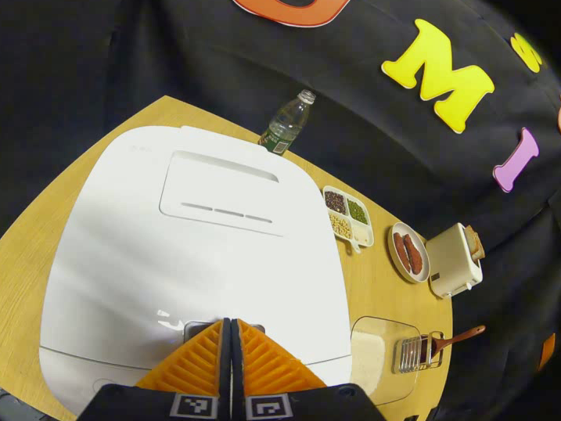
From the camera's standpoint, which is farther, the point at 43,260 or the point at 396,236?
the point at 396,236

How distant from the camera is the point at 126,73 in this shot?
50.2cm

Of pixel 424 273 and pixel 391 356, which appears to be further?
pixel 424 273

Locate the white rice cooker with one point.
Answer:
[193, 251]

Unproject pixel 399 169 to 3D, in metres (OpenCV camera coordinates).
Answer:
(0.382, -0.149, 0.725)

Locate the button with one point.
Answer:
[195,328]

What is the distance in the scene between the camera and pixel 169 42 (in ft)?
1.502

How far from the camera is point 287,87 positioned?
56.9cm

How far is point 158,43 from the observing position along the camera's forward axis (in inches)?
17.94

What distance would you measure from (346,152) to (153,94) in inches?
23.02

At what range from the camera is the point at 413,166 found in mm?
710

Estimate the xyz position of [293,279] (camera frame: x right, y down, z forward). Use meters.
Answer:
(0.010, 0.056, 0.175)

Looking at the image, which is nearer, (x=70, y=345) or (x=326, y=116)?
(x=70, y=345)

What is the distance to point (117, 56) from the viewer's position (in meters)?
0.443

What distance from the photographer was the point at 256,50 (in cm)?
49.5

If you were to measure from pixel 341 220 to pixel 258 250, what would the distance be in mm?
383

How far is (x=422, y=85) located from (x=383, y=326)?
671mm

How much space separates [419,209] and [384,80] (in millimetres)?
525

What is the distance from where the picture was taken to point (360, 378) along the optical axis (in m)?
0.319
